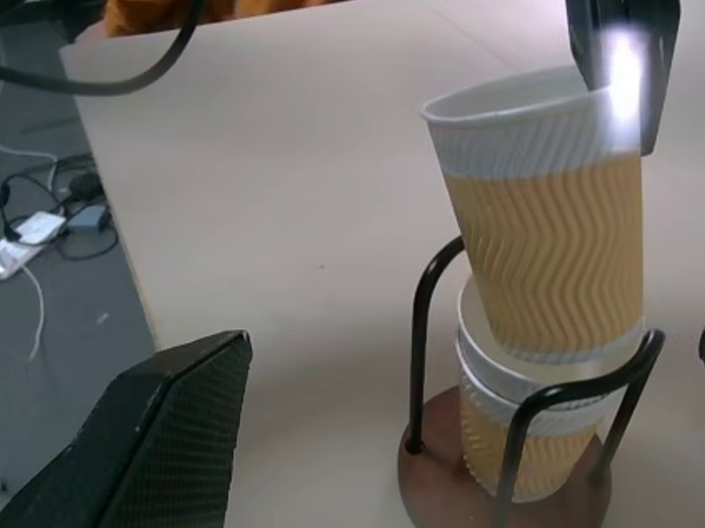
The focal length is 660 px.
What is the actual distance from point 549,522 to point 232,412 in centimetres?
24.2

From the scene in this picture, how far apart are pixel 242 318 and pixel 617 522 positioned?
23.7 cm

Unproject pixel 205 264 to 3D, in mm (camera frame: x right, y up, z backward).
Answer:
(-96, 0, -446)

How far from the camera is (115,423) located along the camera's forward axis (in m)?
0.07

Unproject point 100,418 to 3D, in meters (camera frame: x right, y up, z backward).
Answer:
(-0.027, -0.017, -0.072)

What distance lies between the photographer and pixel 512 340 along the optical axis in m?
0.23

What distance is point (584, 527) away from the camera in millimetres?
287

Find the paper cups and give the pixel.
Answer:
[555, 460]

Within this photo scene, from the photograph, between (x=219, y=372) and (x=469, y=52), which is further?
(x=469, y=52)

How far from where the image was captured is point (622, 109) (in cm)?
18.3

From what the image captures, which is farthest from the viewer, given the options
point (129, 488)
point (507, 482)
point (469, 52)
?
point (469, 52)

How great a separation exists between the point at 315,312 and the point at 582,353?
0.21 metres

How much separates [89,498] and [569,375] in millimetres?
192

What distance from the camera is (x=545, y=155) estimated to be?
0.601ft

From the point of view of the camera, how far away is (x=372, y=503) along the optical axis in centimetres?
30.8

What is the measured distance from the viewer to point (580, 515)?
29.0 centimetres

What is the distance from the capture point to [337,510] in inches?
12.08

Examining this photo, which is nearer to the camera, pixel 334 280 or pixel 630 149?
pixel 630 149
